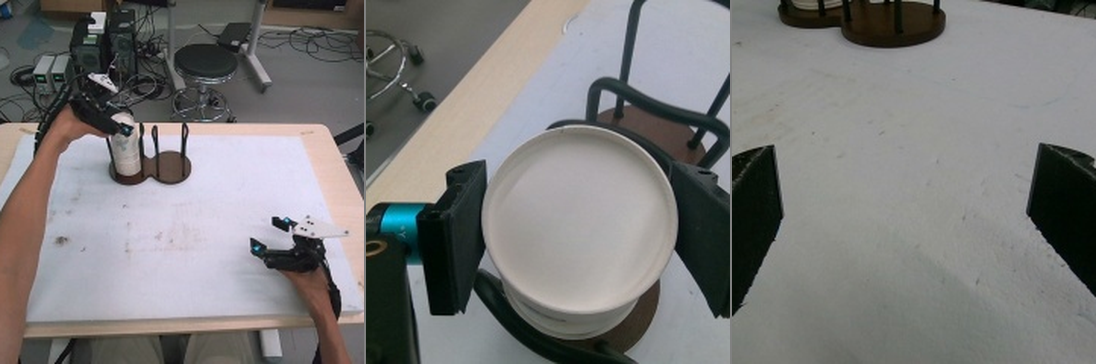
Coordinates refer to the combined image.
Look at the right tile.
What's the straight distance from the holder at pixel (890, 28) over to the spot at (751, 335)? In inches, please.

Estimated: 11.3 in.

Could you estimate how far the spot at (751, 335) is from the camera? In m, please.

Estimated at 0.117 m.

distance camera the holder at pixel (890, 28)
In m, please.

About 0.313 m from the camera.

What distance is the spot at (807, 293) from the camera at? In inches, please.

The camera is 5.1 in from the spot at (807, 293).

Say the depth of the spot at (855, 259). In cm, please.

Looks like 14.2 cm.

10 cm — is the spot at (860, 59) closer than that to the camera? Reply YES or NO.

NO

